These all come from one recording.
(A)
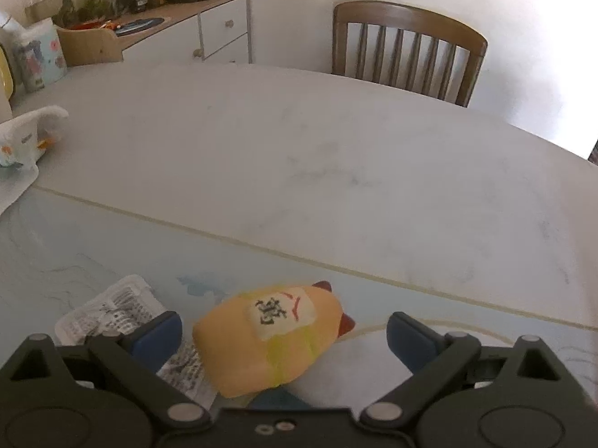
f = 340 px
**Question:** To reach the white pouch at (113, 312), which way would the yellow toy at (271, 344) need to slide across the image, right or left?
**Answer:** Left

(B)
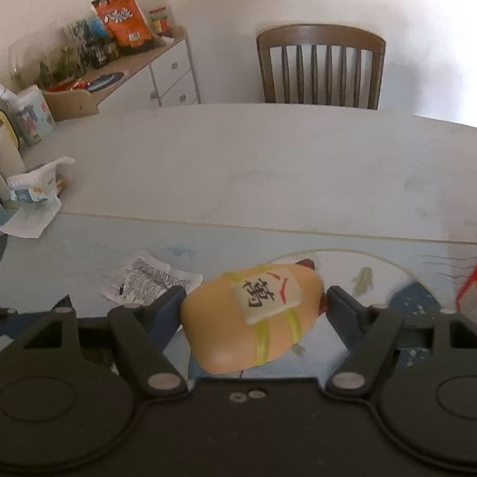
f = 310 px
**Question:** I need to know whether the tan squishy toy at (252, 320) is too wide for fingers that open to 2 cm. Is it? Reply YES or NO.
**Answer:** YES

